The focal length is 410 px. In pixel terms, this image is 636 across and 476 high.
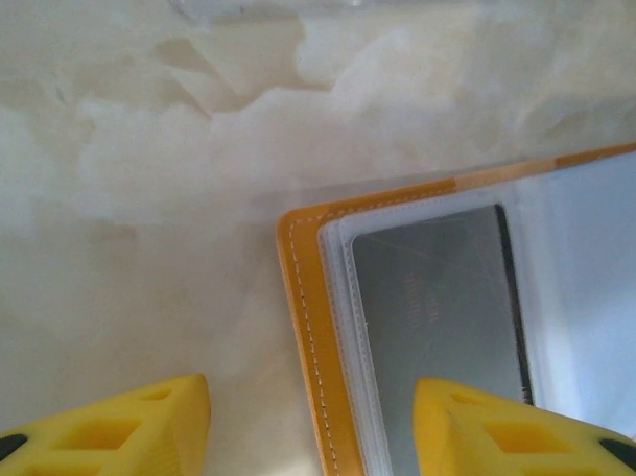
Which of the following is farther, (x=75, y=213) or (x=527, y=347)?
(x=527, y=347)

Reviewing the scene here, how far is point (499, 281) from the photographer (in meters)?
0.123

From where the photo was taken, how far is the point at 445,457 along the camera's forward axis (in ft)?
0.239

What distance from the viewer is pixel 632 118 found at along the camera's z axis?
0.158 m

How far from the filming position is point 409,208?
0.373ft

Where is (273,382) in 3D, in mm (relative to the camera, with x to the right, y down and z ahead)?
(-12, 38, 107)

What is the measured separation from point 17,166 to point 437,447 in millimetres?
106

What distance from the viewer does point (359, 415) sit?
0.109 meters

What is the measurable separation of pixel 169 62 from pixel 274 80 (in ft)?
0.087

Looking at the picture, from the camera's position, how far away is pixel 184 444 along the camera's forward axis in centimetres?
7.6

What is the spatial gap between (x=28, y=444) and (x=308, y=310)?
0.209ft

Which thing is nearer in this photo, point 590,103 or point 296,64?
point 296,64

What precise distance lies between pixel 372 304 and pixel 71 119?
85 millimetres

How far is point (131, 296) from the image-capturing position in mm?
96

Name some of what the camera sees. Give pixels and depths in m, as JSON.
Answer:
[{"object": "sleeved grey plastic credit card", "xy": [440, 327], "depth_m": 0.115}, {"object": "flat orange-tan leather card holder", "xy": [299, 306], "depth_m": 0.107}]

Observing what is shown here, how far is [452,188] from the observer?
0.403 feet

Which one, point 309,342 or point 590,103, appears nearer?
point 309,342

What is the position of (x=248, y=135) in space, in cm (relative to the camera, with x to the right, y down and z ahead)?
(-1.8, -2.7, 10.7)
